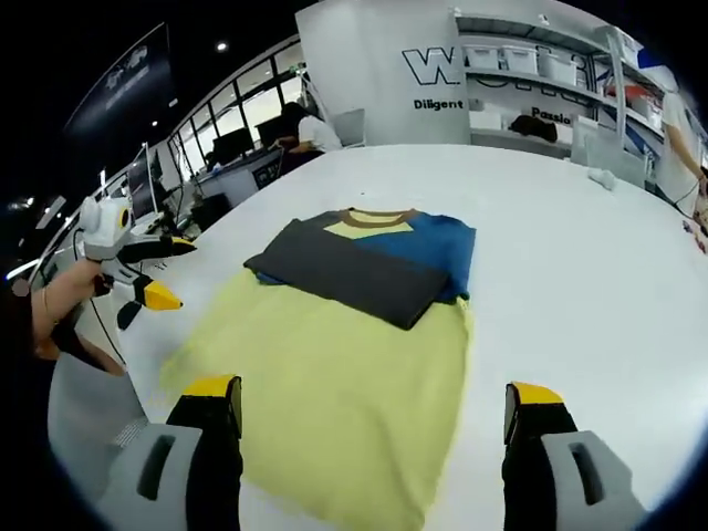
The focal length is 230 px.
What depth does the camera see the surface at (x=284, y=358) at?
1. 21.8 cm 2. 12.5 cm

1

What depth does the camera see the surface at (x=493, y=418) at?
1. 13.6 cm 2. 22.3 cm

1

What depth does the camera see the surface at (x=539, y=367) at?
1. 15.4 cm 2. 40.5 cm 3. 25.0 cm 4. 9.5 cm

1

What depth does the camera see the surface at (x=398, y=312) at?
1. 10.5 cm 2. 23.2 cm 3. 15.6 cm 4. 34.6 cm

2

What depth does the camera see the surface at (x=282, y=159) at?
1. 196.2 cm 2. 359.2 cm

1

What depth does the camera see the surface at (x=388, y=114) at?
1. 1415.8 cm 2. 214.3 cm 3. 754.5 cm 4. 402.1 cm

2

